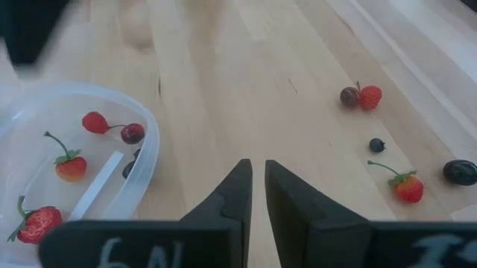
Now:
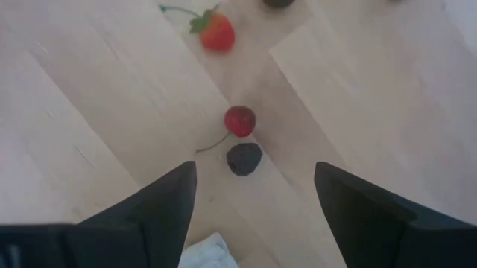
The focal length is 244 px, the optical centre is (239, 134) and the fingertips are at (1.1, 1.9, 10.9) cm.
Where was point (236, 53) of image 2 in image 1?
[419, 207]
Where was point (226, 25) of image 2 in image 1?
[421, 186]
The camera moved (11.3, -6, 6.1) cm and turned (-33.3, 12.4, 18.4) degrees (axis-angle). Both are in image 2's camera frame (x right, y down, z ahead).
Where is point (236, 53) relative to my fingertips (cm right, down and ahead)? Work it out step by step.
In image 1: (419, 207)
Lens distortion: small
Corrected for the turn = (419, 207) rotated by (33.3, -12.4, -18.4) degrees = (346, 13)
Shift in x = 346 - 236 = 110 px
Pixels from centre = 346 - 239 = 107 px
Depth = (focal length * move right - pixels from centre * move ahead) / shift = (244 * 11.3 - 107 * 6.1) / 110 = (2757.2 - 652.7) / 110 = 2104.5 / 110 = 19.1 cm
Right of the camera = (x - centre x) * depth / focal length = (236 - 239) * 19.1 / 244 = -0.2 cm
Down from the camera = (y - centre y) * depth / focal length = (53 - 134) * 19.1 / 244 = -6.3 cm
From the fingertips = (right, down, depth) - fingertips = (-0.2, -6.3, 19.1) - (1.1, 1.9, 10.9) = (-1.3, -8.2, 8.2) cm
Would closing now pinch that exact spot? no
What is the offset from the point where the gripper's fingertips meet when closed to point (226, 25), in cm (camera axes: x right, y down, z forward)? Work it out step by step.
In image 1: (421, 186)
Lens distortion: small
Corrected for the turn = (421, 186) rotated by (33.3, -12.4, -18.4) degrees = (348, -10)
Shift in x = 348 - 226 = 122 px
Pixels from centre = 348 - 239 = 109 px
Depth = (focal length * move right - pixels from centre * move ahead) / shift = (244 * 11.3 - 109 * 6.1) / 122 = (2757.2 - 664.9) / 122 = 2092.3 / 122 = 17.2 cm
Right of the camera = (x - centre x) * depth / focal length = (226 - 239) * 17.2 / 244 = -0.9 cm
Down from the camera = (y - centre y) * depth / focal length = (25 - 134) * 17.2 / 244 = -7.7 cm
From the fingertips = (right, down, depth) - fingertips = (-0.9, -7.7, 17.2) - (1.1, 1.9, 10.9) = (-2.0, -9.6, 6.3) cm
Would closing now pinch that exact spot? no
